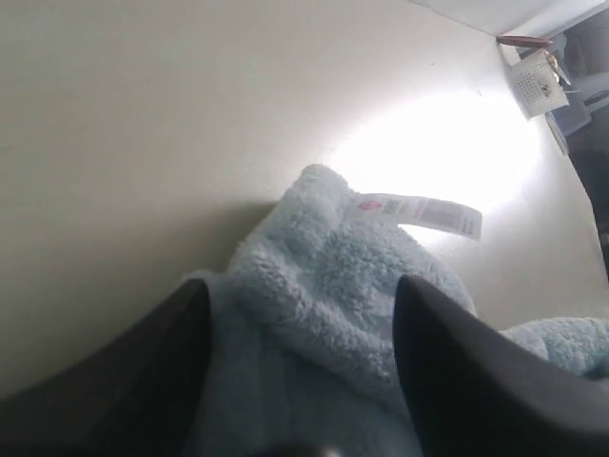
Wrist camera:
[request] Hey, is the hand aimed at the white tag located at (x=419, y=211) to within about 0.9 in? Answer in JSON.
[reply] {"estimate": false}
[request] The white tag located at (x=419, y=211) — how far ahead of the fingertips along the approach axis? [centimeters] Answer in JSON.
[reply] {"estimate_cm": 5.2}
